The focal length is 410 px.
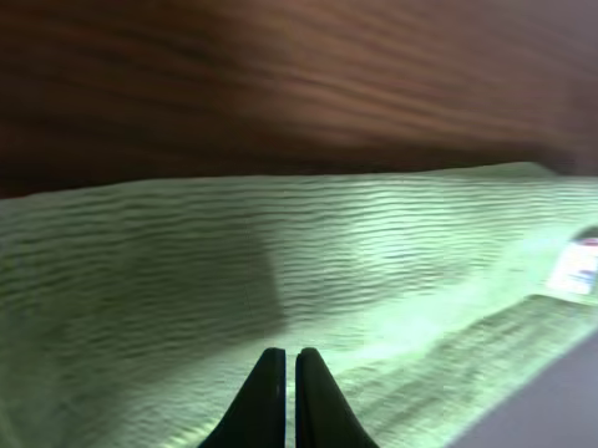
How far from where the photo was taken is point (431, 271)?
158 millimetres

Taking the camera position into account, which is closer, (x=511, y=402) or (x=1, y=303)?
(x=1, y=303)

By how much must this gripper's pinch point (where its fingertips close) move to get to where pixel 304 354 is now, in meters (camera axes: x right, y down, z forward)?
(0.005, -0.006, -0.007)

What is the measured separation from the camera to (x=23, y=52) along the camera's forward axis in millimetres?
88

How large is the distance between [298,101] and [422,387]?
12.1cm

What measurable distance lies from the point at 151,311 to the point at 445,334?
0.416 ft

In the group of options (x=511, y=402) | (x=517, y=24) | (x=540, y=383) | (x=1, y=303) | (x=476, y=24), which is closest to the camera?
(x=1, y=303)

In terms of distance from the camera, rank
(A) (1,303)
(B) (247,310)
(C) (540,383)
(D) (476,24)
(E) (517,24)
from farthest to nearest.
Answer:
1. (C) (540,383)
2. (E) (517,24)
3. (D) (476,24)
4. (B) (247,310)
5. (A) (1,303)

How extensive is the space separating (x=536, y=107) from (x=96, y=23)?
23.2cm

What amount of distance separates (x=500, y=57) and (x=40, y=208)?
0.215 meters

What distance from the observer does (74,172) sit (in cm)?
9.6

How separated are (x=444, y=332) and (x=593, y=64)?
23.2 centimetres

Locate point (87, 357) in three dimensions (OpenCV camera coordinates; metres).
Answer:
(-0.050, 0.032, 0.094)

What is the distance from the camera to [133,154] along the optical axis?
10.4 cm

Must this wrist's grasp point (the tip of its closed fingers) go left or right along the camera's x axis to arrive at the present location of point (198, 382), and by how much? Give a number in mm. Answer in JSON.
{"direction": "left", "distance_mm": 24}

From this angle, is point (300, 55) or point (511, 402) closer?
point (300, 55)

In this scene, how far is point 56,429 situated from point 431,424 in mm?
134

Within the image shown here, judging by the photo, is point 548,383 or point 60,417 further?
point 548,383

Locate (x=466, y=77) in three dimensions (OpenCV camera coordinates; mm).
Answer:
(78, -68, 191)

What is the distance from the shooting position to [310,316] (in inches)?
5.05

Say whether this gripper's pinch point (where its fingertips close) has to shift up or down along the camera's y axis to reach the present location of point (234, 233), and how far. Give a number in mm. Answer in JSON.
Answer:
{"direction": "up", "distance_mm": 31}

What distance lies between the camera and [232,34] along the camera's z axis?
0.388ft

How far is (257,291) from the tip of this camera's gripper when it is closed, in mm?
29

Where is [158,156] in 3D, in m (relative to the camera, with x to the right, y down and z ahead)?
(-0.038, -0.018, 0.108)

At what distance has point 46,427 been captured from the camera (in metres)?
0.090

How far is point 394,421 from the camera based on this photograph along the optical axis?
0.152 metres

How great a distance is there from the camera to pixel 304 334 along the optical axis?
0.128 metres
